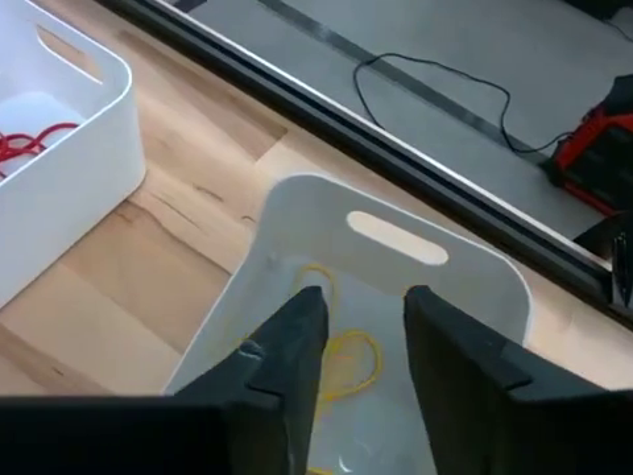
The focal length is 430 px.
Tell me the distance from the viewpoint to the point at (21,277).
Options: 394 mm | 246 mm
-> 246 mm
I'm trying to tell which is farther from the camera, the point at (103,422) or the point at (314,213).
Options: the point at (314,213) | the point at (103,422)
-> the point at (314,213)
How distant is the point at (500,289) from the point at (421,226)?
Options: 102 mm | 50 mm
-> 50 mm
